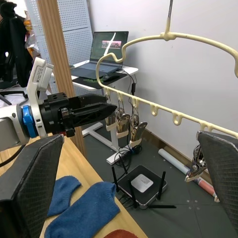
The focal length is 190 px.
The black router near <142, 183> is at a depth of 43.0 inches.
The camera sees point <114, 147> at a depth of 54.9 inches.
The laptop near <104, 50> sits 54.8 inches from the camera.
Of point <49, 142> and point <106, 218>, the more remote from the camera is point <106, 218>.
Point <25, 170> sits 2.6 inches from the camera.
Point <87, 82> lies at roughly 47.3 inches from the camera.
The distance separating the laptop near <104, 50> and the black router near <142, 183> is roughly 36.9 inches.
